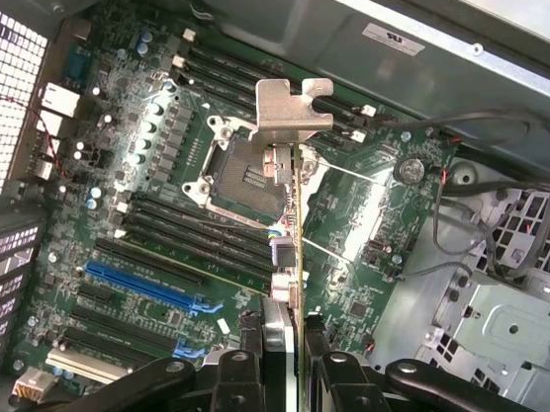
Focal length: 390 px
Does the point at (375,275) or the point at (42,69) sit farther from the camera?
point at (375,275)
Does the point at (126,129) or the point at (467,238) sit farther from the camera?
point at (467,238)
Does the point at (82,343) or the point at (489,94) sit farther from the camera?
point at (82,343)
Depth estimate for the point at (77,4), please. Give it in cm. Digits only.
23.1
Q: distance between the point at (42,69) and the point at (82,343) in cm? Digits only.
21.4
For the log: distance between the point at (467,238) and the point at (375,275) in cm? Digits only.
9.0
